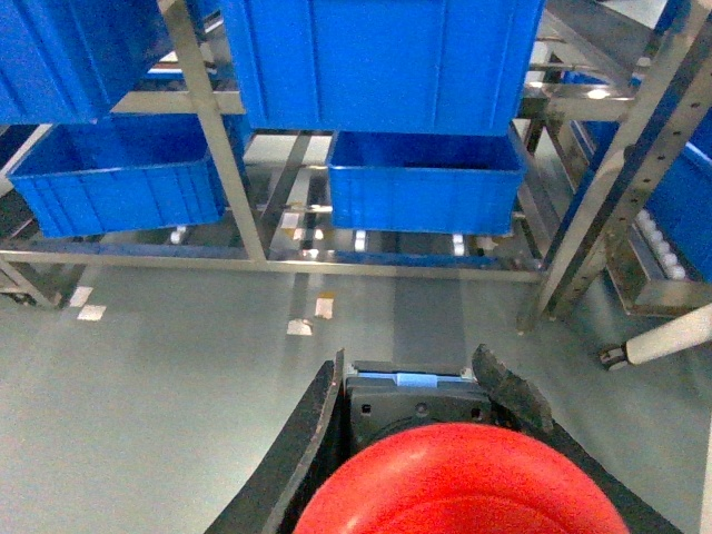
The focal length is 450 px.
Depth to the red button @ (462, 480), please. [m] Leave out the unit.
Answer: 0.063
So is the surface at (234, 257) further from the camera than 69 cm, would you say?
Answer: Yes.
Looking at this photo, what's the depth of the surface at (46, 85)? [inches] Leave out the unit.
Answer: 21.6
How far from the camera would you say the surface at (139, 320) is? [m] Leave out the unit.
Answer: 1.253
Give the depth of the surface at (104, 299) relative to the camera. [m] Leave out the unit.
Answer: 1.303
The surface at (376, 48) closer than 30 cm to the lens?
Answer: No.
